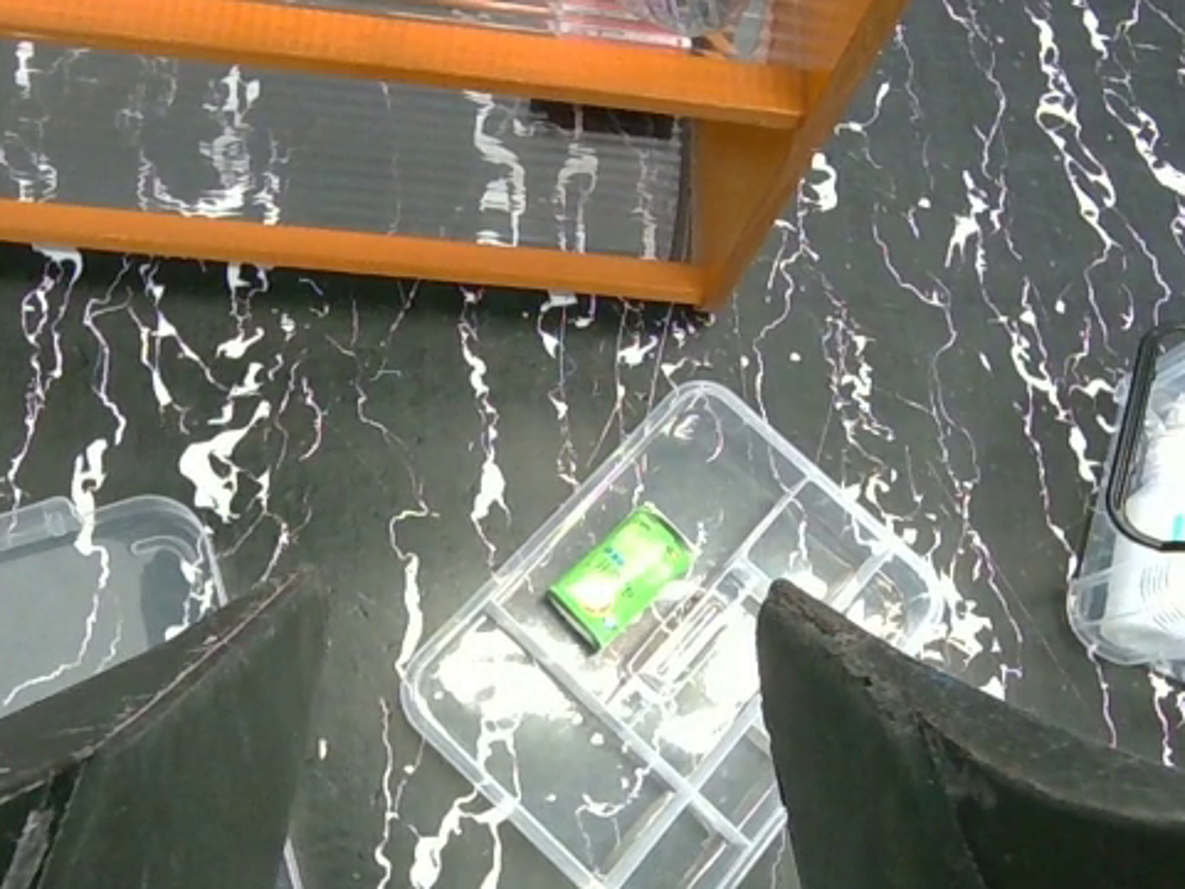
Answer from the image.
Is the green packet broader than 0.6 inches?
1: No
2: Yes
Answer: 2: Yes
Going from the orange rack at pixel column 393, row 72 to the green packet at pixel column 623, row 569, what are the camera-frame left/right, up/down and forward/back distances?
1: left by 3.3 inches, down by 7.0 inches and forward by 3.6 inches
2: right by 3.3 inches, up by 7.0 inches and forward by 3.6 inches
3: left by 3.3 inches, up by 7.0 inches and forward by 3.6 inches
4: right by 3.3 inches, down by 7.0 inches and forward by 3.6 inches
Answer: 4: right by 3.3 inches, down by 7.0 inches and forward by 3.6 inches
